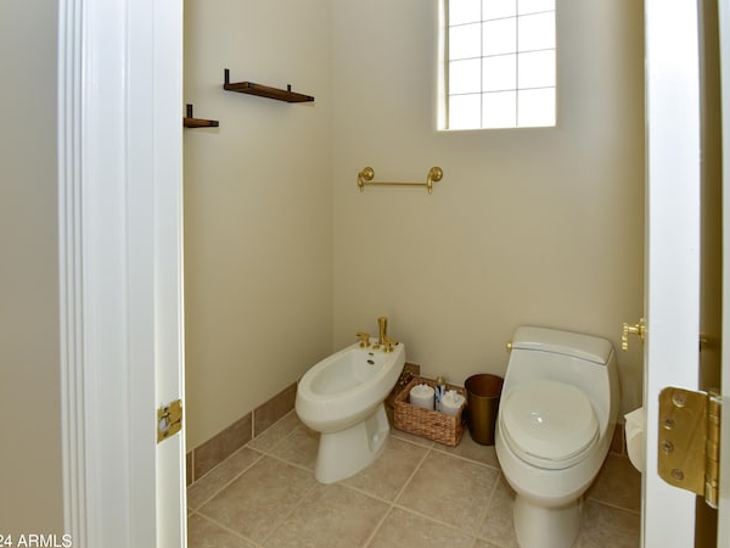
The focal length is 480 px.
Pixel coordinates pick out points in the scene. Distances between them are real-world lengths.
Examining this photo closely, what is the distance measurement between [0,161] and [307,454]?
188cm

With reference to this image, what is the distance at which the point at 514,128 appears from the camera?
2.32 m

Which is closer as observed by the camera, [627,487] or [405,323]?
[627,487]

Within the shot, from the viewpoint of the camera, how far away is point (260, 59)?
89.5 inches

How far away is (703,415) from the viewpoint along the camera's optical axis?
46cm

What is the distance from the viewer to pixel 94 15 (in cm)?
61

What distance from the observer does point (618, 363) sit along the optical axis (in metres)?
2.23

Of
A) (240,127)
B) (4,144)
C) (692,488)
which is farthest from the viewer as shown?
(240,127)

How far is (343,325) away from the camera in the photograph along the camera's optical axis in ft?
9.70

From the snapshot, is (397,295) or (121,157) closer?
(121,157)

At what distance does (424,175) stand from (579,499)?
1663 mm

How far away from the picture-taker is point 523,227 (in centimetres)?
236

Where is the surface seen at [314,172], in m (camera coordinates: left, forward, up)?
(0.28, 2.71, 0.57)

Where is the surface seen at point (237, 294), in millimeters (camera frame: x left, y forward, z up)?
(599, 2267, -95)

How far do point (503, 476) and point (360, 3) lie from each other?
2527mm

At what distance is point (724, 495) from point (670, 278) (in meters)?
0.20

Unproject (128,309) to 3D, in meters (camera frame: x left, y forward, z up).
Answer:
(0.33, 0.66, -0.05)

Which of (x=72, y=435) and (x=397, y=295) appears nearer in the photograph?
(x=72, y=435)

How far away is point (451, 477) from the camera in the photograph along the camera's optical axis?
2.15 meters

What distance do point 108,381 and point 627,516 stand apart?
2.04m

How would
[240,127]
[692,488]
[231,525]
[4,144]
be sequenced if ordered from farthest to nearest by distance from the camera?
[240,127] → [231,525] → [4,144] → [692,488]

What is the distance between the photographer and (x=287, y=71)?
244cm

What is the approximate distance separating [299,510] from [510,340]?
126 centimetres
